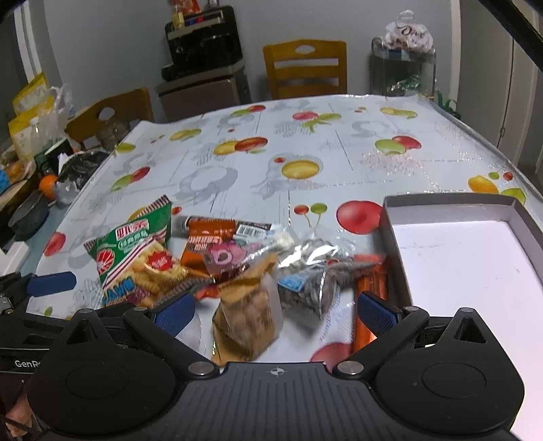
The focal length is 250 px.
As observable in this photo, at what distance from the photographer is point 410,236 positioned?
0.234 m

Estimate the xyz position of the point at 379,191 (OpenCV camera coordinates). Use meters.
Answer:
(0.127, -0.052, 0.298)

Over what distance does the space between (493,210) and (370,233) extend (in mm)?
171

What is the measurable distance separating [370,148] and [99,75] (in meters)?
1.605

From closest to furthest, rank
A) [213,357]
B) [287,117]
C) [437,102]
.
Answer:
[213,357] < [287,117] < [437,102]

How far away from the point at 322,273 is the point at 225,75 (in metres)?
1.121

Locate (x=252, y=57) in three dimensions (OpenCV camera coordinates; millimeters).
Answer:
(-144, -987, 1171)

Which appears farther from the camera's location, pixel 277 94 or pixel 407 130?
pixel 277 94

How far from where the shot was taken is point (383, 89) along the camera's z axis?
115.1 cm

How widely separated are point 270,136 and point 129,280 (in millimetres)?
372

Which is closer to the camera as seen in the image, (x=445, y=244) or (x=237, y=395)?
(x=237, y=395)

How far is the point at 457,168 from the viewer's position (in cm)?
31.4

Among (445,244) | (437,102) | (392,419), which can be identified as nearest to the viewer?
(392,419)

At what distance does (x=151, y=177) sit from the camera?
0.420 meters

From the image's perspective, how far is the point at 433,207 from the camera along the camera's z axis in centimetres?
23.3

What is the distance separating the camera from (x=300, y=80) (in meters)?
1.172

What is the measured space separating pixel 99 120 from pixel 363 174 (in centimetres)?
89.1

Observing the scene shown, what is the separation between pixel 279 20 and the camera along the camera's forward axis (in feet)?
3.310

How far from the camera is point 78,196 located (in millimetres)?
403

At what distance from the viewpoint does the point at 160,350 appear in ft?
0.202

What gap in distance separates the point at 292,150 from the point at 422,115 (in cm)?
33.9

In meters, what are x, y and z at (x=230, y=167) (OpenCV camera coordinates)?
(-0.075, -0.104, 0.391)

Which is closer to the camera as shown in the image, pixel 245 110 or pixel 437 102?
pixel 245 110
